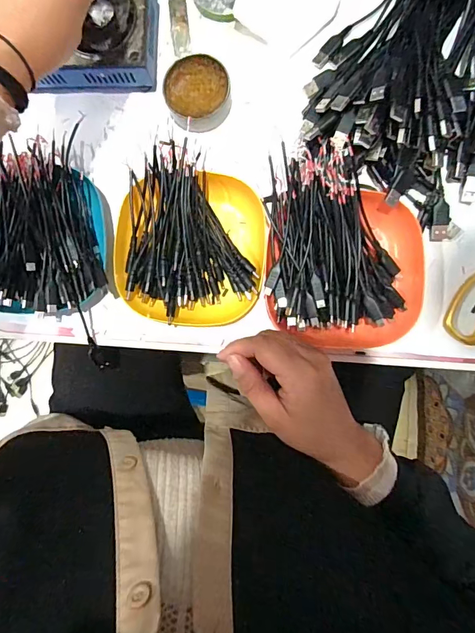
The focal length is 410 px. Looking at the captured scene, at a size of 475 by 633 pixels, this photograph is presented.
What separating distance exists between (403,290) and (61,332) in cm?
33.5

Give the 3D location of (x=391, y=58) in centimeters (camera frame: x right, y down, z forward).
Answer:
(13.3, -22.3, 34.3)

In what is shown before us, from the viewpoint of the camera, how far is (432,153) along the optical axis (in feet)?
1.18

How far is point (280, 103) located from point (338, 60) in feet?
0.22

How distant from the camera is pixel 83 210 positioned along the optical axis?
1.248ft

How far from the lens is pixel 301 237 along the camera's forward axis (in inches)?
13.99

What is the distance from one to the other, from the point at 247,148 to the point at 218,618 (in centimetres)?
36.7

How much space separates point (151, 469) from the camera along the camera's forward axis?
11.75 inches

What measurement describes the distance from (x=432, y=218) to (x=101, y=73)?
336mm

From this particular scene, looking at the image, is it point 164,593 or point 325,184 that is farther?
point 325,184

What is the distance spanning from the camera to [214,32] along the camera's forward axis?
394mm

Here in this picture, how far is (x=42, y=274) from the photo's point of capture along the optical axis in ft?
1.21

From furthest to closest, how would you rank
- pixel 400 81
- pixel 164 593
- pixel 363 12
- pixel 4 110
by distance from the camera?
pixel 363 12 → pixel 400 81 → pixel 4 110 → pixel 164 593

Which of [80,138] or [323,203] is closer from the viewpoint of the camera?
[323,203]

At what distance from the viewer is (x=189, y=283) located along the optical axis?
37.6 centimetres

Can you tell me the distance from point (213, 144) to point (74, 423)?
298 millimetres

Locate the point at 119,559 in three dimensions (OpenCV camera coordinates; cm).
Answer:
(-6.4, 13.1, 22.7)

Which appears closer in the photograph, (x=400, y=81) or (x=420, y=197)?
(x=400, y=81)

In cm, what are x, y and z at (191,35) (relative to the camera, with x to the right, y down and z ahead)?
(-4.7, -28.5, 39.5)

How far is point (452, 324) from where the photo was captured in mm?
383

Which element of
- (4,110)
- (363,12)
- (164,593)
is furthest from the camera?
(363,12)

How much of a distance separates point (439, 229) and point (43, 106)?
40.7cm

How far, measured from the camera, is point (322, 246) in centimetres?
35.7
